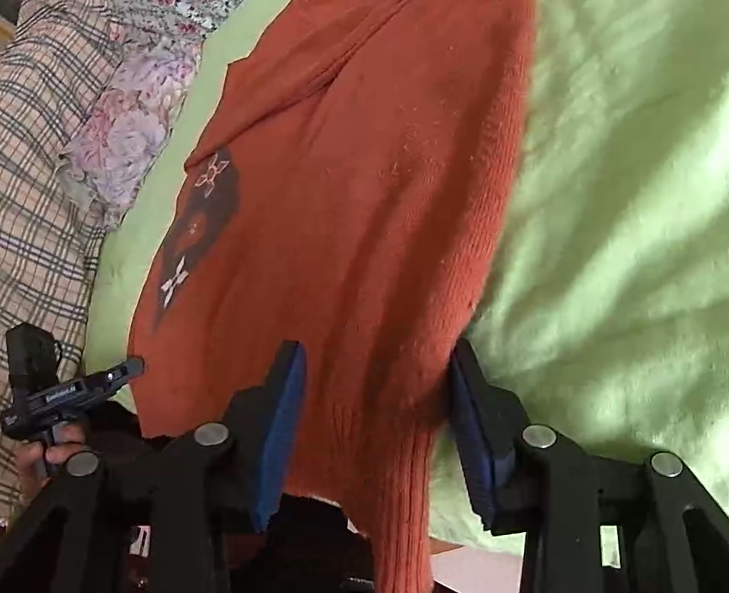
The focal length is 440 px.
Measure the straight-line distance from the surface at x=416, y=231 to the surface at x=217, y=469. 9.8 centimeters
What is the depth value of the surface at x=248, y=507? That's 6.8 centimeters.
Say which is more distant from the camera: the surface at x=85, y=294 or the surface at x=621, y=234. Looks like the surface at x=85, y=294.
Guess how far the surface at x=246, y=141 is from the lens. 39.5 centimeters or so.
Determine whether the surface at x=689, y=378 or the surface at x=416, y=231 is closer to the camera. The surface at x=689, y=378, it seems.
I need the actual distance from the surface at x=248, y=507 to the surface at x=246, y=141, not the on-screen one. Just about 38.6 centimeters.
